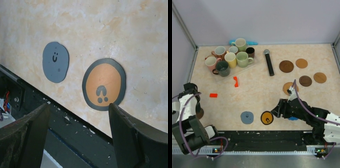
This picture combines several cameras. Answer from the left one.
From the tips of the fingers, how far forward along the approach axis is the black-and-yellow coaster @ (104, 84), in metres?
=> I'd say 0.085 metres.
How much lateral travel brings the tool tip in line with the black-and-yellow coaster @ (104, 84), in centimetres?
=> 3.9 centimetres to the right, more or less.
